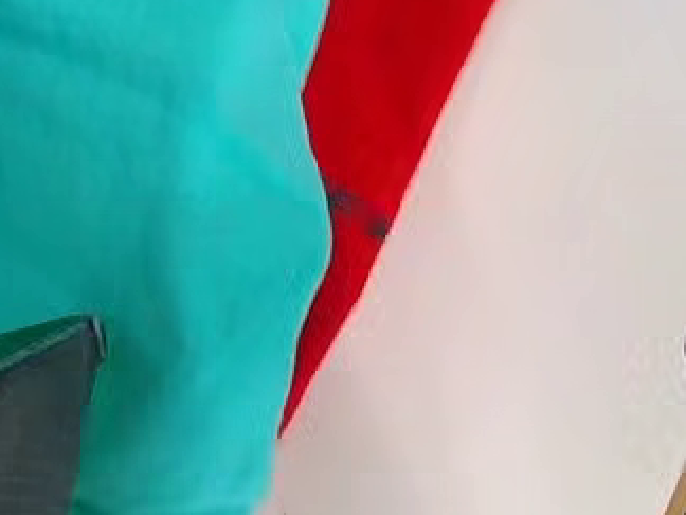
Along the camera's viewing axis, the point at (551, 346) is 8 in out.
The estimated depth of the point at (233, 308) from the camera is 4 in.
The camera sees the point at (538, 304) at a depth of 8 in.
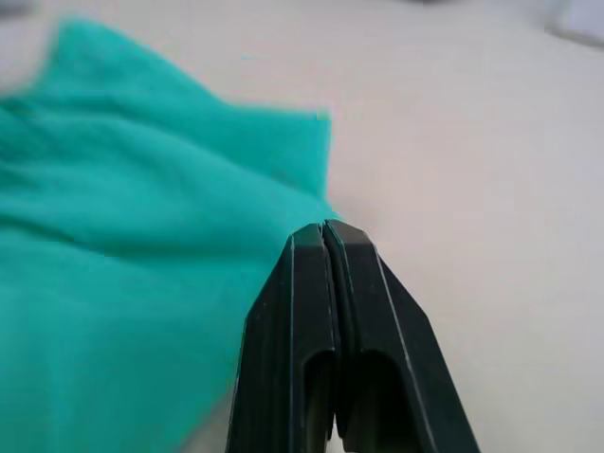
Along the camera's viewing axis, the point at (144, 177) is 6 in out.
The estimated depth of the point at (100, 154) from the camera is 6 in.
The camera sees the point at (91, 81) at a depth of 7 in.
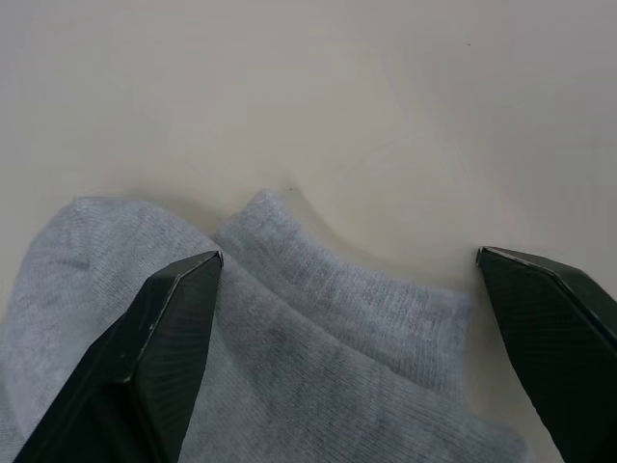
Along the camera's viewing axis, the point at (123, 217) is 4 in out.
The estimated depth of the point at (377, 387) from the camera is 3 in.
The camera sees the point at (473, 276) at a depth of 4 in.
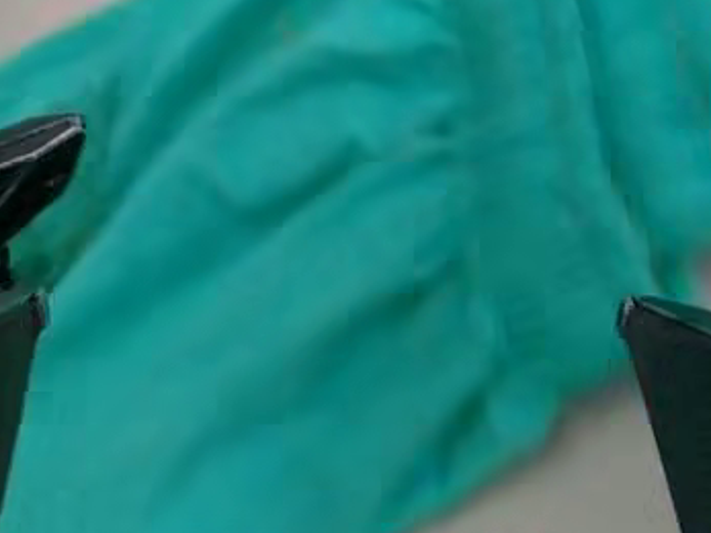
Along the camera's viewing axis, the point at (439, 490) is 7 in out.
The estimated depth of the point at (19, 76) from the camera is 16 in.
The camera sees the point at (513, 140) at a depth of 7 in.
